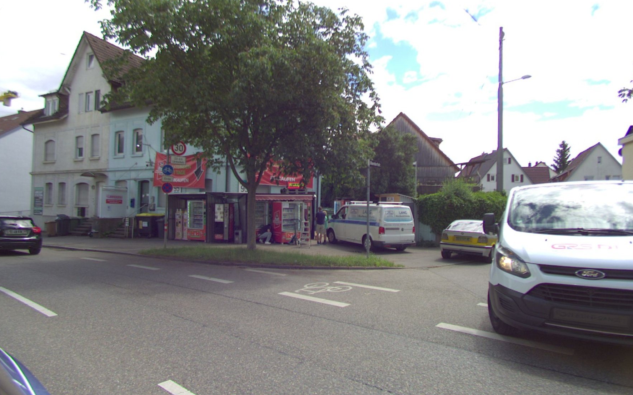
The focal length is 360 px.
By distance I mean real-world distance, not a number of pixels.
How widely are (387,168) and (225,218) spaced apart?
897cm

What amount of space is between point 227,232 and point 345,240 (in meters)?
5.59

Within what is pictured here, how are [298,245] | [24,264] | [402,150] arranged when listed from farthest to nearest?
[402,150]
[298,245]
[24,264]

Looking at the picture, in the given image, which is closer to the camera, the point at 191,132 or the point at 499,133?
the point at 191,132

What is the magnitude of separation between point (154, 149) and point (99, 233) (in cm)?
541

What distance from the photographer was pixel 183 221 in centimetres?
1803

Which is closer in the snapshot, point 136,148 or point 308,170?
point 308,170

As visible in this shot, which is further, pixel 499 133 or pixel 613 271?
pixel 499 133

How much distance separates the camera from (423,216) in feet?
56.2

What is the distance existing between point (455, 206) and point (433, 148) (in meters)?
11.6

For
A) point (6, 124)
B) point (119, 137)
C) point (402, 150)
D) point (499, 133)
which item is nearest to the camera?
point (402, 150)

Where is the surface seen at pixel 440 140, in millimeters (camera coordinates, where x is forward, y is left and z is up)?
(29301, -10074, 4522)

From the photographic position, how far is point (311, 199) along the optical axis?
1821 cm

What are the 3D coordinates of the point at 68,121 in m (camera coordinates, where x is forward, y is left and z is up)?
(24.39, 17.37, 5.18)

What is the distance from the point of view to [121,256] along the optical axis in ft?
42.8

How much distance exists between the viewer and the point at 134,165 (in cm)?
2120

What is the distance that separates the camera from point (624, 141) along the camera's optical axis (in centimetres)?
3649

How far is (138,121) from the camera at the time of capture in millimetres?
21132

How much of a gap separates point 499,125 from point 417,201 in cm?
775

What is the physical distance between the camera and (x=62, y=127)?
80.9 feet

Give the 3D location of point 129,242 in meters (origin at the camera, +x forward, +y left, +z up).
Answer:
(17.53, 9.35, -2.18)

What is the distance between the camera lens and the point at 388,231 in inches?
555

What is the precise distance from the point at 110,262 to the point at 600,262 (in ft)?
39.2
